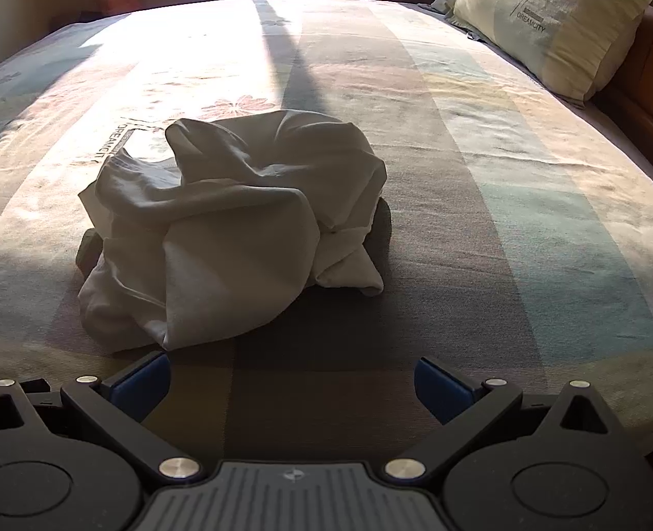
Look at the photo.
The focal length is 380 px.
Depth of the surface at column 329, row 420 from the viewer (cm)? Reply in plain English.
Along the camera's viewing axis, the surface at column 329, row 420 is 23.7cm out.
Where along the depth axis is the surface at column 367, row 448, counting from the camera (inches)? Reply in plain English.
Seen from the camera, the surface at column 367, row 448 lies at a depth of 8.9in.
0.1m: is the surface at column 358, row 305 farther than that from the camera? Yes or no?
Yes.
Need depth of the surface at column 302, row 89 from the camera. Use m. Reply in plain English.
The surface at column 302, row 89 has a depth from the camera of 0.557m.
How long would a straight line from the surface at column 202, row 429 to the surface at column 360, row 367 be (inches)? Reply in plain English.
The surface at column 202, row 429 and the surface at column 360, row 367 are 4.6in apart.
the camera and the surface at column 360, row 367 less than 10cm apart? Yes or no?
No.
